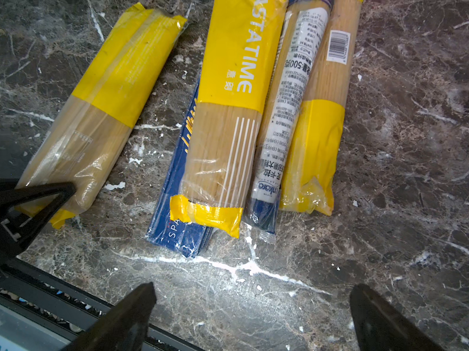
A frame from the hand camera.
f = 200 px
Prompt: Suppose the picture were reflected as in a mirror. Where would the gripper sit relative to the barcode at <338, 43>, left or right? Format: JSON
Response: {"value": "right"}

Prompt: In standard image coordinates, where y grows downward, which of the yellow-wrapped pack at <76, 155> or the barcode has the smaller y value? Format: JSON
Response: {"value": "the barcode"}

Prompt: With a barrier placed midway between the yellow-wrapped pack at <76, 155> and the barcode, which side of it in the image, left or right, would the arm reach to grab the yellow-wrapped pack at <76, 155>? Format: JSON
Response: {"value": "left"}

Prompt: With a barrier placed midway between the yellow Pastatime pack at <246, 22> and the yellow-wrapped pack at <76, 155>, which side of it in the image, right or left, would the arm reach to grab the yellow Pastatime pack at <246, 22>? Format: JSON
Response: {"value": "right"}

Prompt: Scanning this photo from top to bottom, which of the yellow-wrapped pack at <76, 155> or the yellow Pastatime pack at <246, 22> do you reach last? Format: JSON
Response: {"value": "the yellow-wrapped pack"}

